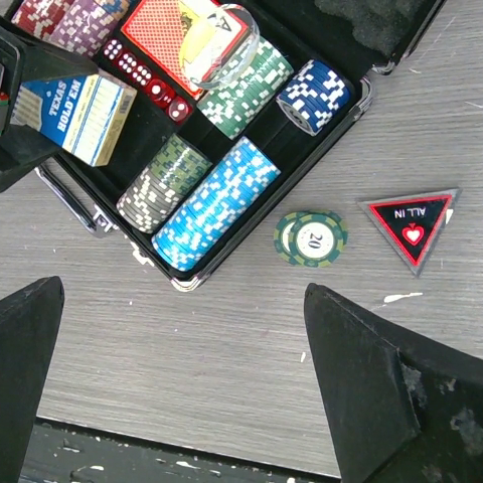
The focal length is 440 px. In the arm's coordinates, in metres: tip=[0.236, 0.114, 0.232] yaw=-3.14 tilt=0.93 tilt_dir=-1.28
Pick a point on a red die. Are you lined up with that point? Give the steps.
Red die: pixel (178, 110)
Where the gripper would land if lowered vertically: (280, 261)
Error right in the image ≈ -0.078 m
Error up in the image ≈ 0.122 m
Image right, in the arm's axes = (cos(yaw), sin(yaw)) = (cos(-3.14), sin(-3.14)) = (-1.000, -0.002)
Image up, in the arm's axes = (-sin(yaw), cos(yaw)) = (0.002, -1.000)
Move = error right * image right + error up * image up = -0.078 * (-1.000, -0.002) + 0.122 * (0.002, -1.000) = (0.078, -0.122) m
Target = tip + move = (0.236, 0.114) + (0.078, -0.122) = (0.314, -0.008) m
Distance to move = sqrt(0.078^2 + (-0.122)^2) = 0.145 m
Lined up (within 0.02 m)? 0.145 >= 0.02, so no
